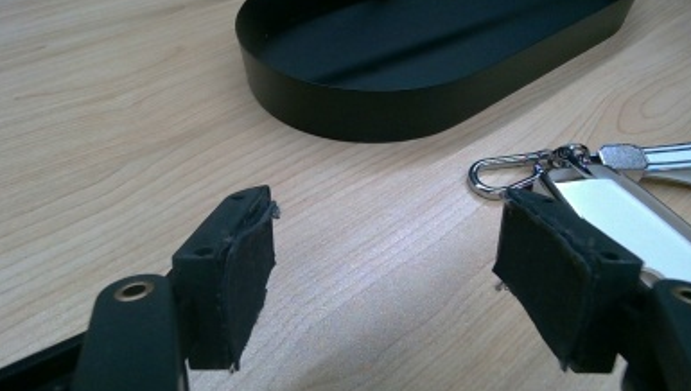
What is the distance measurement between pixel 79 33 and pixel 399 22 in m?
0.224

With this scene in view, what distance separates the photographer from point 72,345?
0.062 metres

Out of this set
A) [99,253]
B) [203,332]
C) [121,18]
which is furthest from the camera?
[121,18]

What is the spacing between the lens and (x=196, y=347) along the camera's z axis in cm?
7.3

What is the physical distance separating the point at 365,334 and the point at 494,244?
0.206 ft

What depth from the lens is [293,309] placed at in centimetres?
13.7

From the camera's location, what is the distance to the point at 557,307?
2.93 inches

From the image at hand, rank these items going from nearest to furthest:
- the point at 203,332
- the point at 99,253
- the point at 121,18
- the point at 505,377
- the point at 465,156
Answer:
the point at 203,332, the point at 505,377, the point at 99,253, the point at 465,156, the point at 121,18

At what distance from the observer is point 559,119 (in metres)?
0.202

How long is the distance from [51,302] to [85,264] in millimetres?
16

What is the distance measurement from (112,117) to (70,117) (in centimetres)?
2.3

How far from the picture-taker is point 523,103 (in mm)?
212

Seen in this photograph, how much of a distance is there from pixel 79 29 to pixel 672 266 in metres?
0.363

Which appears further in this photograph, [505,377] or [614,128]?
[614,128]

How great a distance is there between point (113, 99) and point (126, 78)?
2.2 cm

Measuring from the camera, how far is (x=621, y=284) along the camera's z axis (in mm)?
64

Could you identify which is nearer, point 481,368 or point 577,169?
point 481,368

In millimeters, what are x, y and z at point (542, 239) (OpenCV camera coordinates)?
(40, 9, 79)

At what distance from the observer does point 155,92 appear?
224mm

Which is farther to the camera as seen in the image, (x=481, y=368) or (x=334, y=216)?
(x=334, y=216)

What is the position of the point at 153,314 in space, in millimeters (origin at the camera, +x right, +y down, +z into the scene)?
(-30, 19, 61)

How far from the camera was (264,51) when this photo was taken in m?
0.245

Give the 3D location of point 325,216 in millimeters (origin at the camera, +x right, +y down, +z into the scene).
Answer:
(-8, 9, 164)
